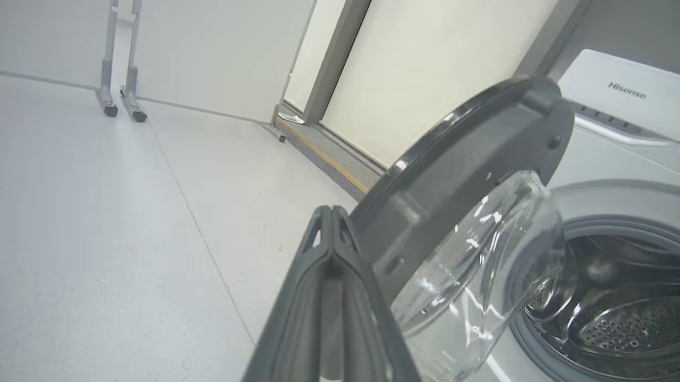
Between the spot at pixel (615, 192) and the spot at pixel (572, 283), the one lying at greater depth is the spot at pixel (572, 283).
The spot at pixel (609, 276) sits 0.65 metres from the camera.
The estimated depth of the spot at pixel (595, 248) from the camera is 0.66 metres.
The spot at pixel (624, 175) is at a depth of 0.39 metres.
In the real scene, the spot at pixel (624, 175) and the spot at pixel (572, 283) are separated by 0.47 metres, point to point.
